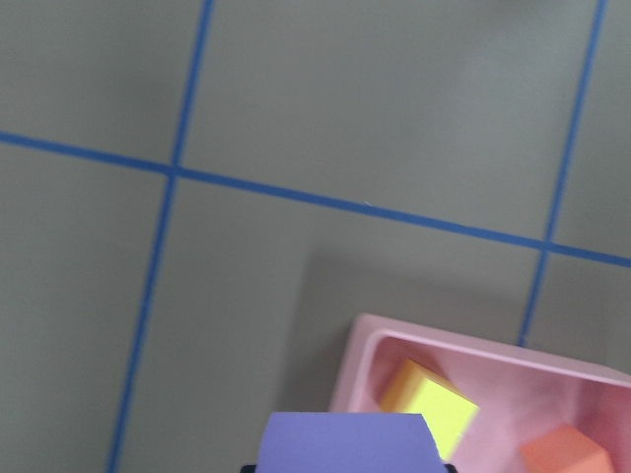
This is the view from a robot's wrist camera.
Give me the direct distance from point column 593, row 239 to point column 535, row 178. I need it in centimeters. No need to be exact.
10

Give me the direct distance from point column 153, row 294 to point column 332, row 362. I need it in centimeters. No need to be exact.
20

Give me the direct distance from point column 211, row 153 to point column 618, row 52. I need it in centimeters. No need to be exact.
45

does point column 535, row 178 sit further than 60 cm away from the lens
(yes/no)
no

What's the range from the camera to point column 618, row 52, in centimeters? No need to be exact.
49

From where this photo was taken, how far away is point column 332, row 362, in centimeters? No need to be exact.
49

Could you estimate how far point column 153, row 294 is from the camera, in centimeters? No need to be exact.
46

